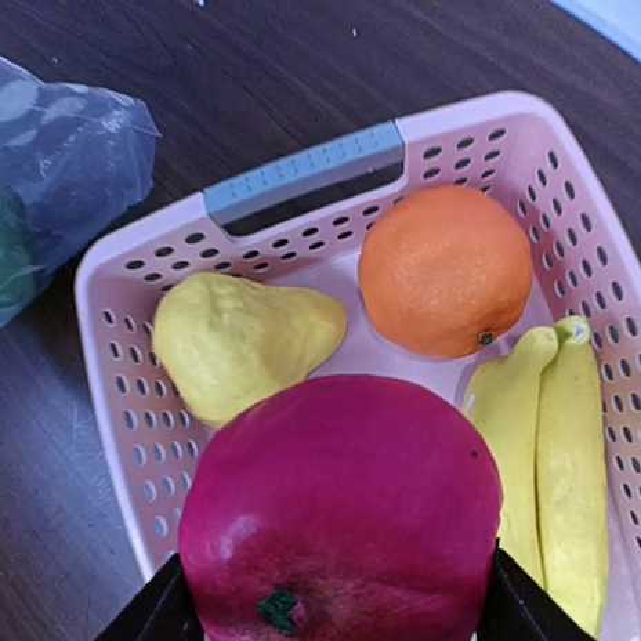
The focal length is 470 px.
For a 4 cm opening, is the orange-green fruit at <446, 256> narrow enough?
Nope

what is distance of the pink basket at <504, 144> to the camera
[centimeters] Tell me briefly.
The estimated depth of the pink basket at <504, 144> from the camera is 18.1 cm.

